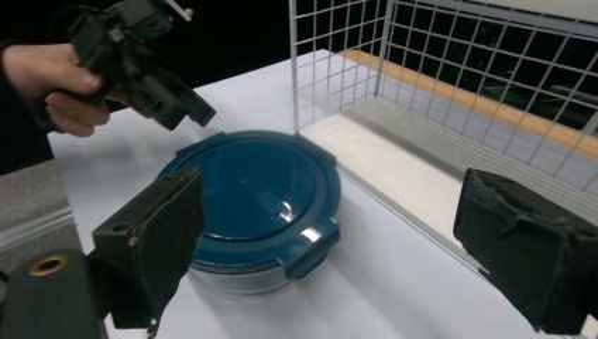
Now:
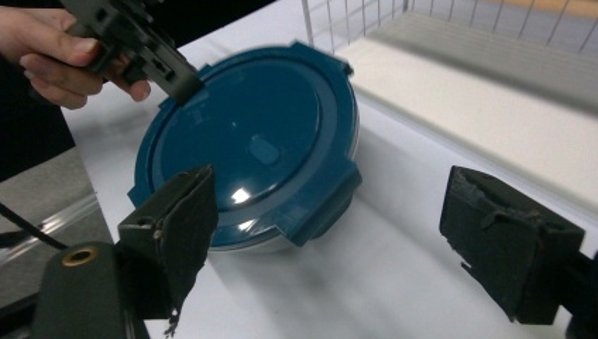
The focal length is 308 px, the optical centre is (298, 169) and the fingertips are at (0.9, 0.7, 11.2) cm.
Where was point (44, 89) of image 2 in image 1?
[62, 122]
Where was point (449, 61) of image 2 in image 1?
[406, 145]
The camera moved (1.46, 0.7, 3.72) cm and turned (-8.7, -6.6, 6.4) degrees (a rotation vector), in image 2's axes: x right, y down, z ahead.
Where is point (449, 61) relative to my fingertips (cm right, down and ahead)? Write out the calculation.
Match in image 1: (406, 145)
Lens distortion: small, but the parallax is too slight for a reliable depth
Depth by eye ≈ 29.7 cm
Right of the camera ≈ 14.7 cm
Down from the camera ≈ -10.5 cm
Offset = (right, down, depth) - fingertips = (14.7, -10.5, 29.7) - (0.9, 0.7, 11.2) = (13.8, -11.2, 18.5) cm
Would the fingertips close on that exact spot? no
